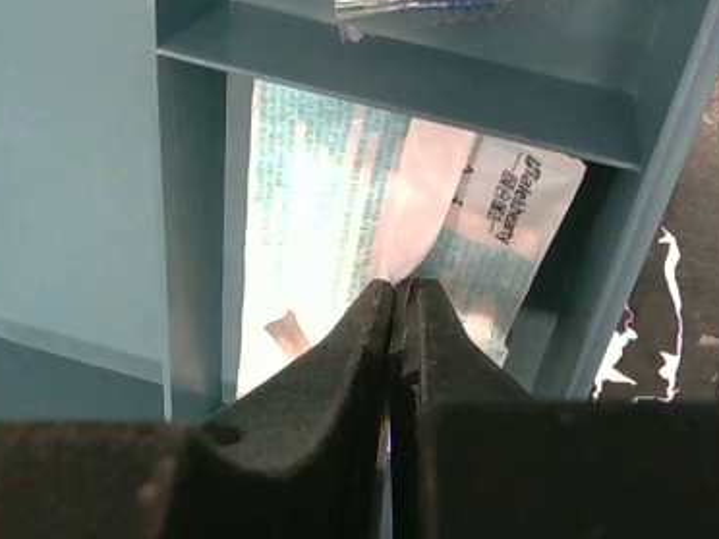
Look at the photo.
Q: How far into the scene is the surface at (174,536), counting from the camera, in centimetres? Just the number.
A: 3.2
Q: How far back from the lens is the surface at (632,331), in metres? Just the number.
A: 0.152
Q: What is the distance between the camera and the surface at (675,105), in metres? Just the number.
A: 0.097
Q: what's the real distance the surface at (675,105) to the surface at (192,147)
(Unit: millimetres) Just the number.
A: 84
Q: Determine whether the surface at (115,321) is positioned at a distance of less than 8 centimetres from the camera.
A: no
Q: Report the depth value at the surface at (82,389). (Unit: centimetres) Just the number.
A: 19.6
